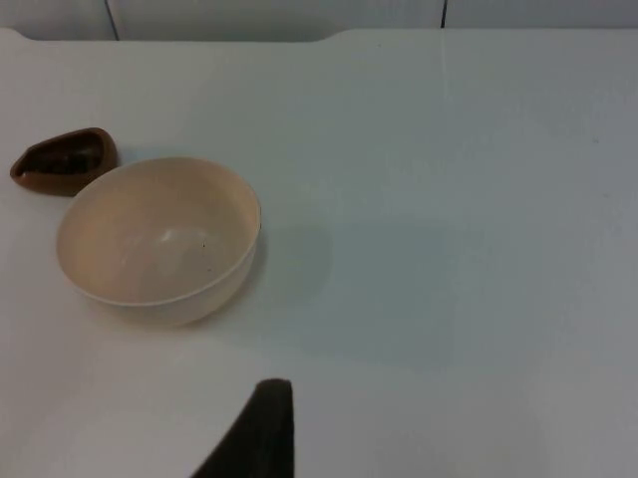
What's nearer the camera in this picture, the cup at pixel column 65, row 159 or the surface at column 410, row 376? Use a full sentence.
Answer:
Between the surface at column 410, row 376 and the cup at pixel column 65, row 159, the nearer to the camera turns out to be the surface at column 410, row 376.
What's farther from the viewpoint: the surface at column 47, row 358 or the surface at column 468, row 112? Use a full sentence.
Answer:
Comparing how far the surface at column 47, row 358 and the surface at column 468, row 112 are from the camera, the farther is the surface at column 468, row 112.
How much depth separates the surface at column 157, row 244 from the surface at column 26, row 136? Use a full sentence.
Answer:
From the viewpoint, the surface at column 26, row 136 is farther than the surface at column 157, row 244 by approximately 109 mm.
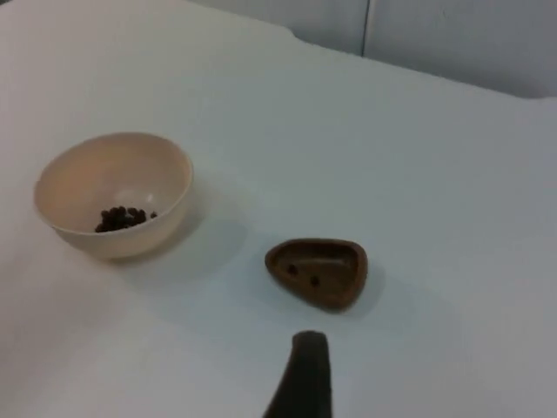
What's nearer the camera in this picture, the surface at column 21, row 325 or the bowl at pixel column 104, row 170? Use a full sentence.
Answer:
Between the bowl at pixel column 104, row 170 and the surface at column 21, row 325, the nearer to the camera turns out to be the surface at column 21, row 325.
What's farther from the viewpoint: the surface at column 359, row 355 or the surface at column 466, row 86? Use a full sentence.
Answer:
Comparing how far the surface at column 359, row 355 and the surface at column 466, row 86 are from the camera, the farther is the surface at column 466, row 86.
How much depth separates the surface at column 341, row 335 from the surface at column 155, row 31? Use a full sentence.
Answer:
From the viewpoint, the surface at column 155, row 31 is farther than the surface at column 341, row 335 by approximately 399 mm.
